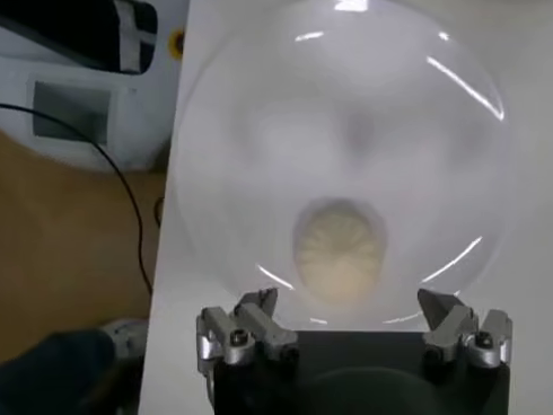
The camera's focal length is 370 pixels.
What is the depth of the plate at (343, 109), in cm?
35.5
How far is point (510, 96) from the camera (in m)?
0.383
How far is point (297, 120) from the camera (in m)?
0.360
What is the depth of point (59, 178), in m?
1.075
